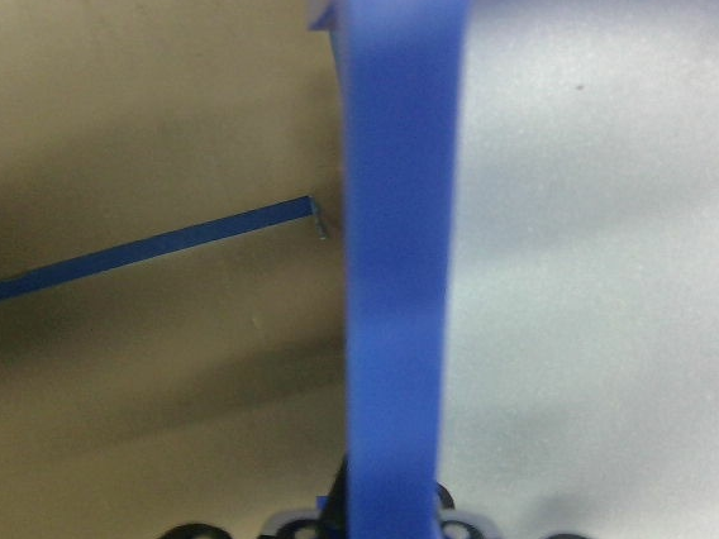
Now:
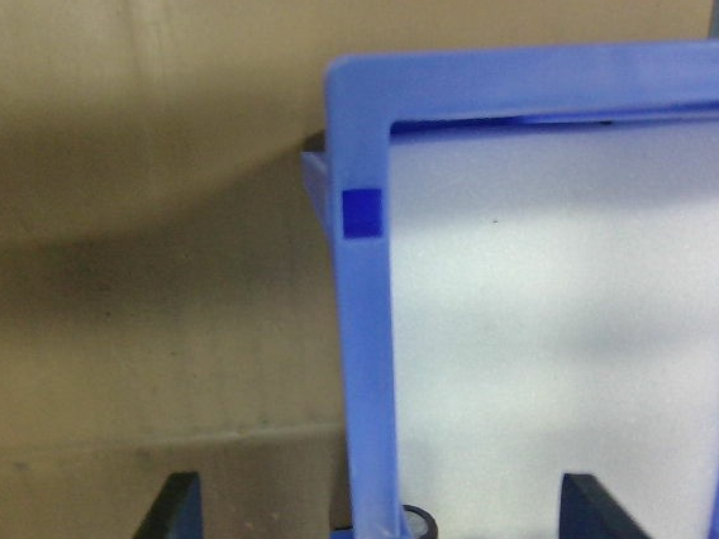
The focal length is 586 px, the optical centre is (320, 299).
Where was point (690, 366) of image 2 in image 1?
out of view
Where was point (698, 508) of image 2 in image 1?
out of view
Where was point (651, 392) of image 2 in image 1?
out of view
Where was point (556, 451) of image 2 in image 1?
[680, 489]
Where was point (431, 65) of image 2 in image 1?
out of view
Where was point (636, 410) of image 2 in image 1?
out of view
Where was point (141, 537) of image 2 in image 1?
on the gripper
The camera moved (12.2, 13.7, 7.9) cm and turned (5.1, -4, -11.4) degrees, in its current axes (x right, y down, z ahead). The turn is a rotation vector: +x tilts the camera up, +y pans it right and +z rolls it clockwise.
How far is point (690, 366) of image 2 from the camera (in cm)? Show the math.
Match in image 1: out of view, so can't triangulate
Depth by eye ≈ 27.7 cm
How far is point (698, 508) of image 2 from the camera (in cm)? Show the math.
Match in image 1: out of view, so can't triangulate
Depth by eye ≈ 29.7 cm
